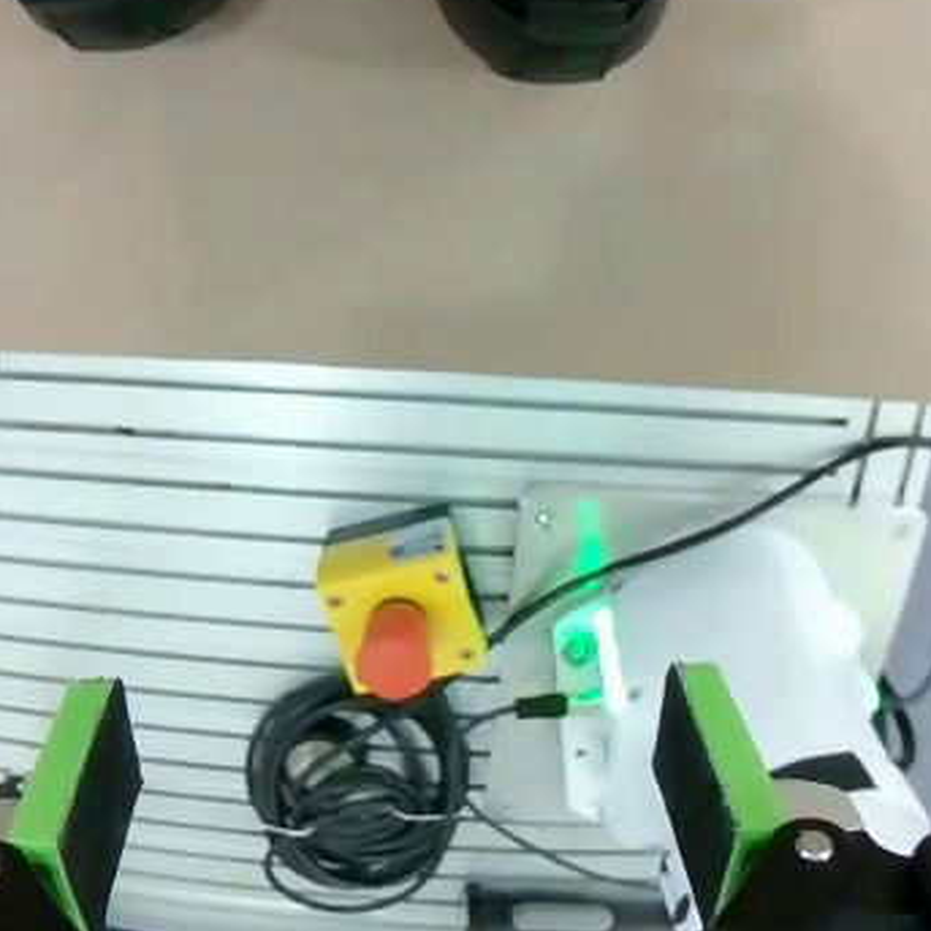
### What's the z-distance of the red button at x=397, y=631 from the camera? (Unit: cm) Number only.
47.5

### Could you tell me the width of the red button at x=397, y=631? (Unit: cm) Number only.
3.4

